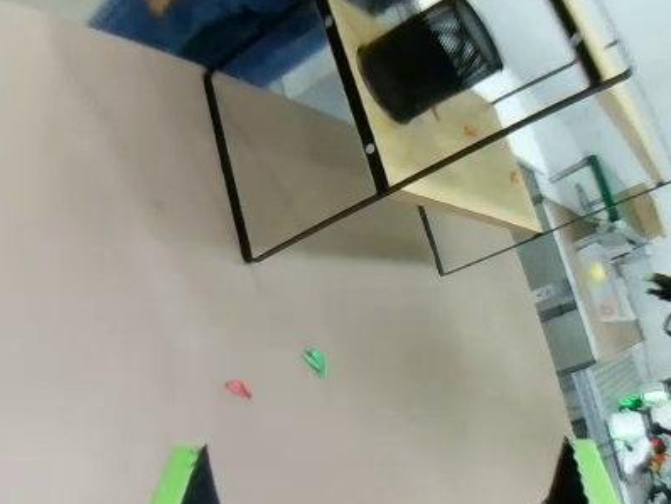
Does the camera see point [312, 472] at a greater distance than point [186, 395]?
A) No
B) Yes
B
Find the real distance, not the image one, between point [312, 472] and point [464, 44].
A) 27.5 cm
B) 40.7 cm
B
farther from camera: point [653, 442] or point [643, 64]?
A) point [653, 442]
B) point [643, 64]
B
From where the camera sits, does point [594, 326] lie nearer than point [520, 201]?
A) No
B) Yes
A
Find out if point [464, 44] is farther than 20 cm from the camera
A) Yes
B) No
A
